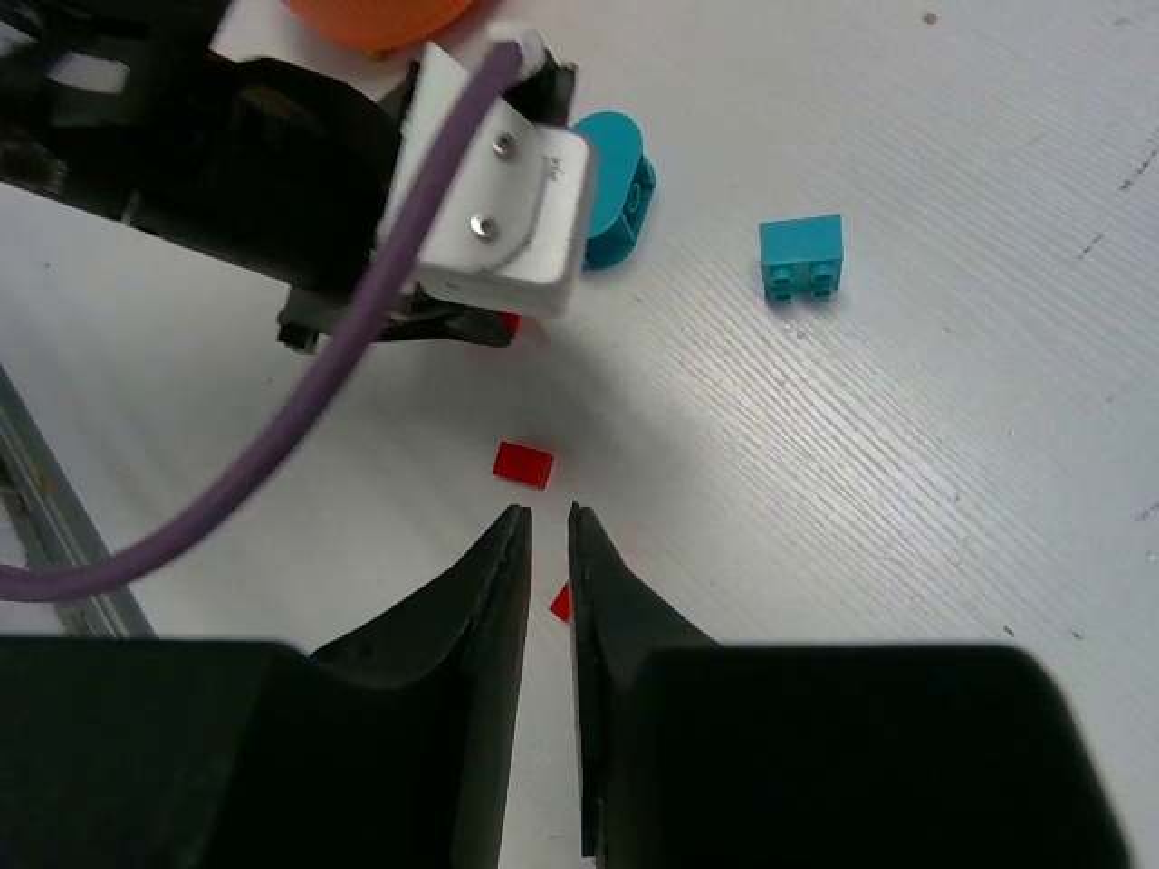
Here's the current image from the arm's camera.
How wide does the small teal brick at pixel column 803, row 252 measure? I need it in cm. About 3.1 cm, judging by the image.
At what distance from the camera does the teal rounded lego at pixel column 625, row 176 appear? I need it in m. Somewhere near 0.309 m.
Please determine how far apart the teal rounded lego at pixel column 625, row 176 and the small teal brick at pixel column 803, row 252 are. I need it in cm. I'd say 8.5 cm.
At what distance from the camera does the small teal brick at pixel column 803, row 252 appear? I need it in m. Close to 0.281 m.
